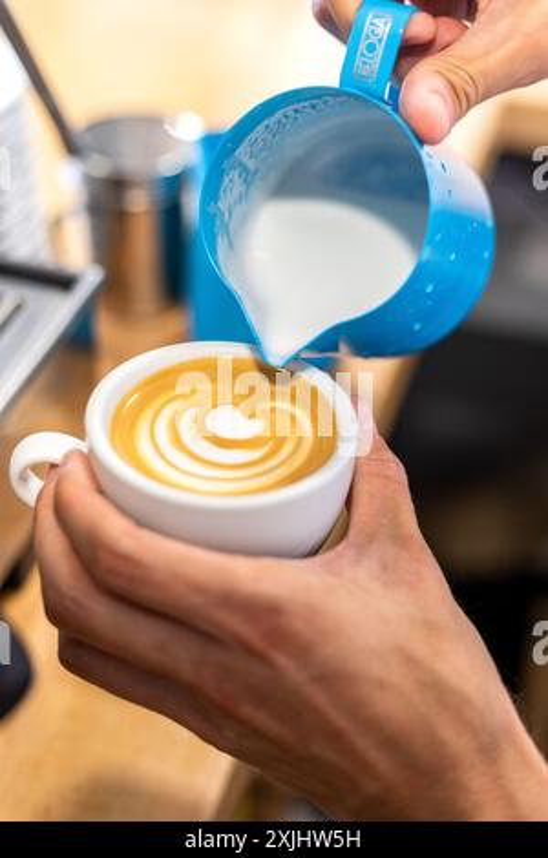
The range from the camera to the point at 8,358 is twenty-eight inches.
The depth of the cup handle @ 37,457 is twenty-two inches.
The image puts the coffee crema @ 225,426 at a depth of twenty-three inches.
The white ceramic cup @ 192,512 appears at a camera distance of twenty-one inches.
